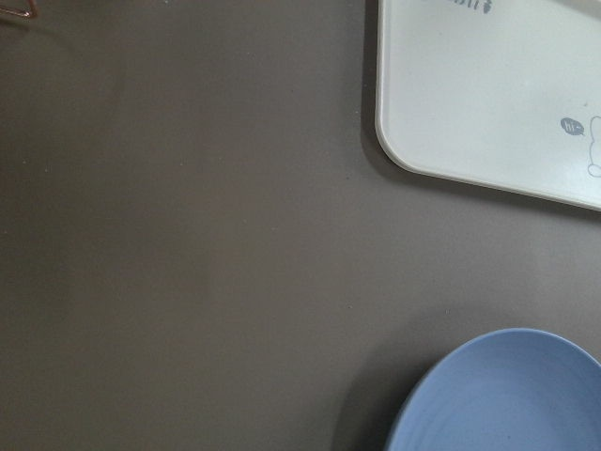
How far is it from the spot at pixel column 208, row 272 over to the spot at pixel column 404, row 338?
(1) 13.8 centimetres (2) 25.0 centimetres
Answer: (1)
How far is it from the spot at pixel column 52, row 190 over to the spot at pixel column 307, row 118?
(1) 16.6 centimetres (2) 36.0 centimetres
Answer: (1)
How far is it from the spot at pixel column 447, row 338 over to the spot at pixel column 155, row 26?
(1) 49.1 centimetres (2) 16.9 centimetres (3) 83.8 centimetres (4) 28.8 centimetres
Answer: (4)
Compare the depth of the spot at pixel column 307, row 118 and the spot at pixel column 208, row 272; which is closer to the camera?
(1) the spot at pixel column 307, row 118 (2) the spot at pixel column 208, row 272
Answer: (2)
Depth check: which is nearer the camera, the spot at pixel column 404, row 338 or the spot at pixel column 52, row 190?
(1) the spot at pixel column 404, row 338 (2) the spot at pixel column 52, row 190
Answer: (2)
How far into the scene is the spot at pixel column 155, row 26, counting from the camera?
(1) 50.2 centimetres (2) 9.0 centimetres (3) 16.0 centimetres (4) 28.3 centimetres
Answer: (4)
